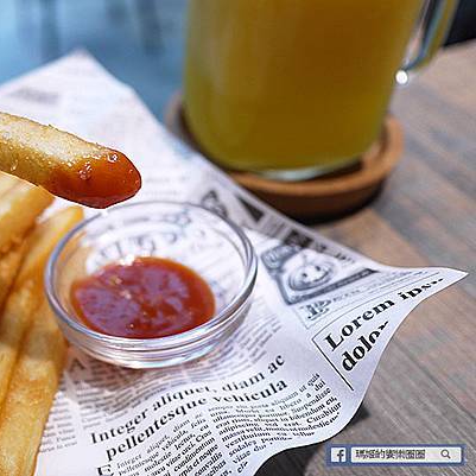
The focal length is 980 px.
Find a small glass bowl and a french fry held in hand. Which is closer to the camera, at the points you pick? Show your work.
Small glass bowl: pixel (166, 242), depth ≈ 31.8 cm
French fry held in hand: pixel (18, 153), depth ≈ 24.6 cm
Compare the depths: 24.6 < 31.8
Closer to the camera: french fry held in hand
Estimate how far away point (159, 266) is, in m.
0.301
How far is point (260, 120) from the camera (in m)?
0.323
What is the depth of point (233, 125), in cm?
33.3
